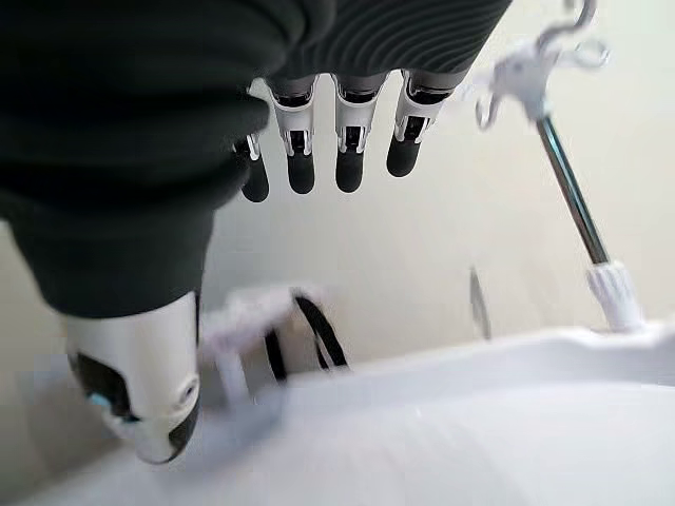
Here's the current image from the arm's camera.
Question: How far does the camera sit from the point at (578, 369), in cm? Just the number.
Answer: 31.6

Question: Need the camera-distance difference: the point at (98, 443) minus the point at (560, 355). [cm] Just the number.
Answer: 17.3

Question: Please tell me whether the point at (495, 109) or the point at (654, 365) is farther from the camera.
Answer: point at (495, 109)

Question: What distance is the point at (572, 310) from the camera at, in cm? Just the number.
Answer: 47.9

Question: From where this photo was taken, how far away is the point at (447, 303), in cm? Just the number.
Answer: 54.2

